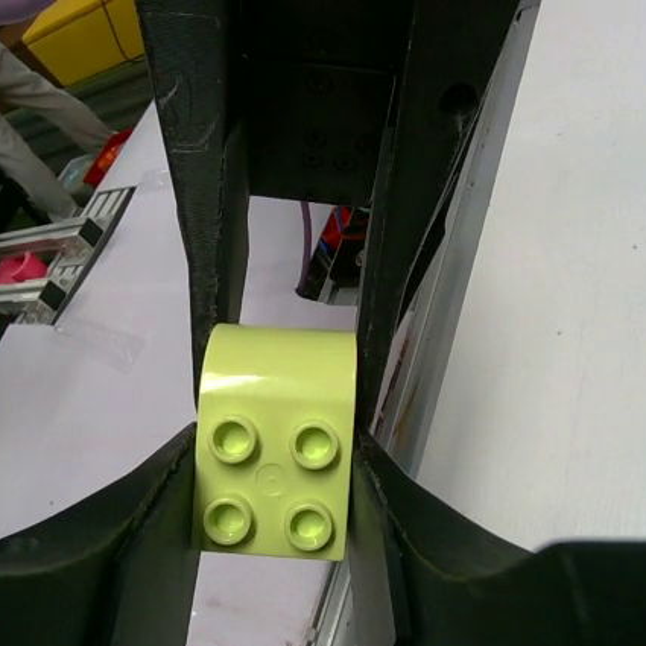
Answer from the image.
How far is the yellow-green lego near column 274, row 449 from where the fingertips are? roughly 0.030 metres
